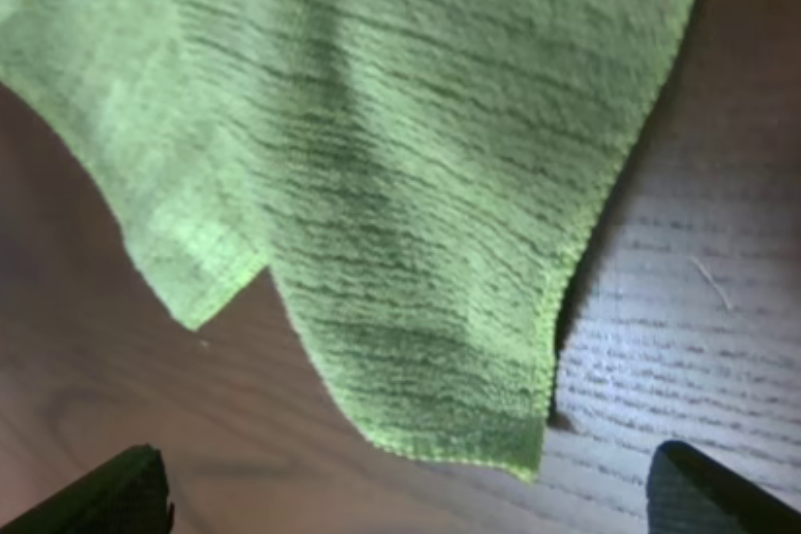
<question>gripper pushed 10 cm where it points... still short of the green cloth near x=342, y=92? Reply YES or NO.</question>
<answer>NO</answer>
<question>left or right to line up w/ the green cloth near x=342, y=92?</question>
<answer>left</answer>
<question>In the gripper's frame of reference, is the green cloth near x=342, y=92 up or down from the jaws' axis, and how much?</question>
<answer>4.8 cm up</answer>
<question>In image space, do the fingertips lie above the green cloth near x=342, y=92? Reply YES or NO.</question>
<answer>NO</answer>
